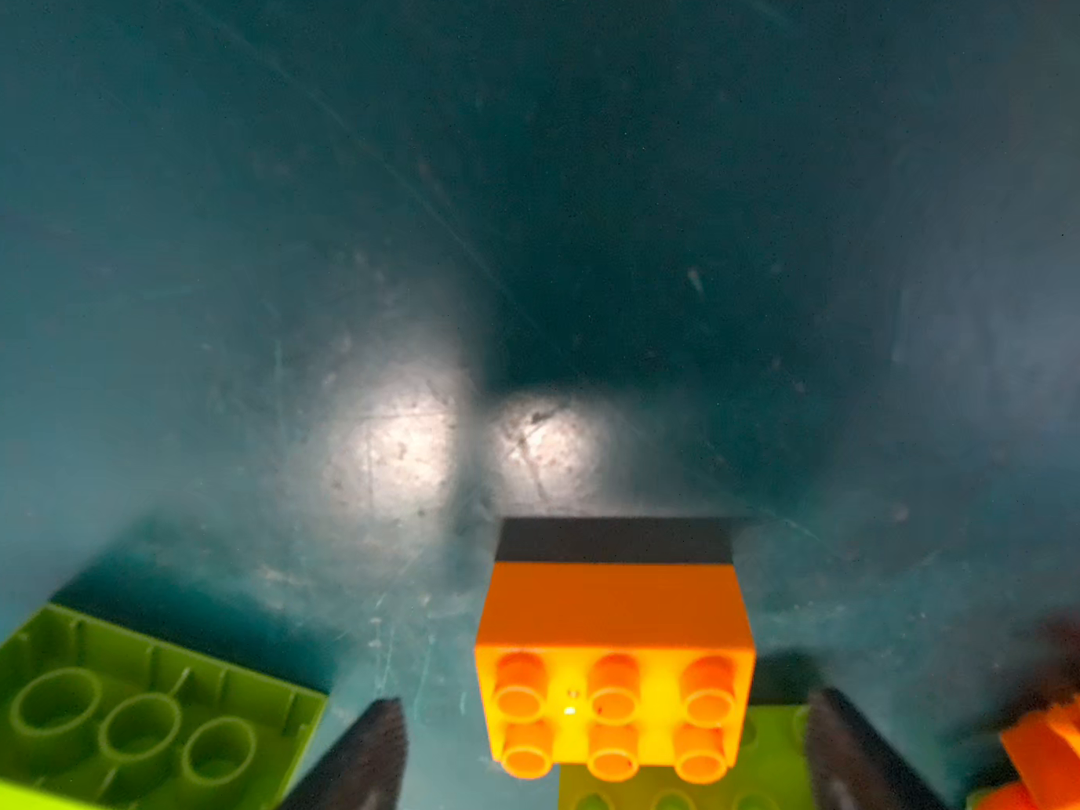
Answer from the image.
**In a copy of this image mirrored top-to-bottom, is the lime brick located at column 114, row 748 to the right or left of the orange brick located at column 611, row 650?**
Left.

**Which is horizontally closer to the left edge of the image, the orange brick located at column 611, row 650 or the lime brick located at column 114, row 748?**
The lime brick.

